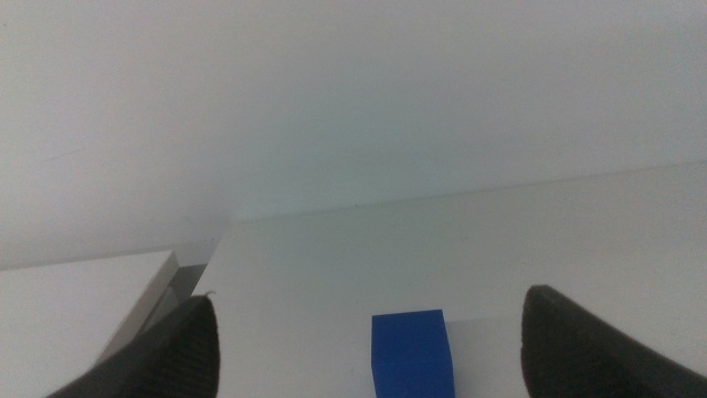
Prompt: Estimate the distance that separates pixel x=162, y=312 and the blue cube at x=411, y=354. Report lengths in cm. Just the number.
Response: 33.9

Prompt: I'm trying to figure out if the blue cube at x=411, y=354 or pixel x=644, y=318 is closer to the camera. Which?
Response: blue cube at x=411, y=354

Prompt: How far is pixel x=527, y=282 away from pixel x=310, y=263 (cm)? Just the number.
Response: 22.1

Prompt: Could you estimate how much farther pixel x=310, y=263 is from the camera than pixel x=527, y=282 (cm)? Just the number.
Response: 9.1

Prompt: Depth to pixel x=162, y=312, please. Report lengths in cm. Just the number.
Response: 54.7

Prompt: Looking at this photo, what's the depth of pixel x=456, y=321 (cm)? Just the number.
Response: 41.3

